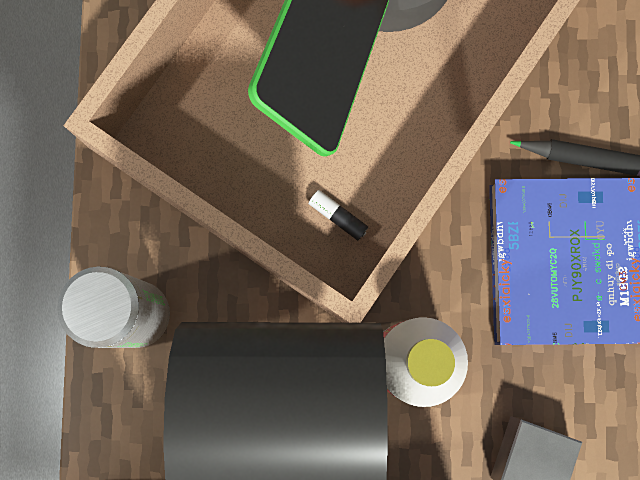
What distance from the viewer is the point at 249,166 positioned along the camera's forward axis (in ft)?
2.421

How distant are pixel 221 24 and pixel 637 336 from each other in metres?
0.414

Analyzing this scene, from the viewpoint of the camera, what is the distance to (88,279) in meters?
0.596

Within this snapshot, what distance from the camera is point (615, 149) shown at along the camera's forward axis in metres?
0.743

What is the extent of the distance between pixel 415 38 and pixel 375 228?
0.161 metres

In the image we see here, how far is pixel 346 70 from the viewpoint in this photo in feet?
2.143

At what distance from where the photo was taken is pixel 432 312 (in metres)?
0.727

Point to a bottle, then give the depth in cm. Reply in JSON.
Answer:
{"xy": [424, 361], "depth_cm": 57.8}

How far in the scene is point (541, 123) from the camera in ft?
2.445

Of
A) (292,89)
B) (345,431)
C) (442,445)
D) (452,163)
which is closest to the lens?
(345,431)

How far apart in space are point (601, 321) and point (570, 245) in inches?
2.47

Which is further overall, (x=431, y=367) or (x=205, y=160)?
(x=205, y=160)

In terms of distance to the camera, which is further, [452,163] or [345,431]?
[452,163]

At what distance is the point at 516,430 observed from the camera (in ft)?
2.233

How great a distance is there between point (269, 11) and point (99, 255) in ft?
0.798

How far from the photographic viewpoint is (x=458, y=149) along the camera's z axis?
66.6cm

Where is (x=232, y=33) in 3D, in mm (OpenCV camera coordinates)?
(-72, -170, 751)

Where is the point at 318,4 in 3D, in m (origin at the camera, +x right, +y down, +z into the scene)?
(-0.001, -0.167, 0.648)
